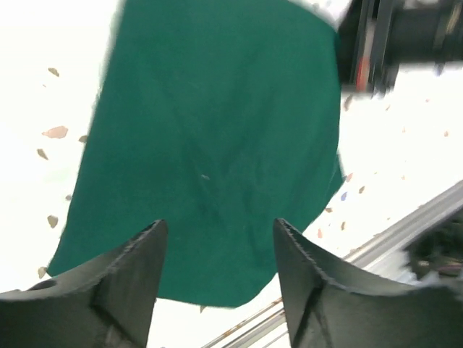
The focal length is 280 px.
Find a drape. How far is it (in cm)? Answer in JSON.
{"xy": [217, 130], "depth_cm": 28.5}
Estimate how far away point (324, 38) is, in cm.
28.5
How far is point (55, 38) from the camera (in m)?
0.232
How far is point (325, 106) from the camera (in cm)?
31.2
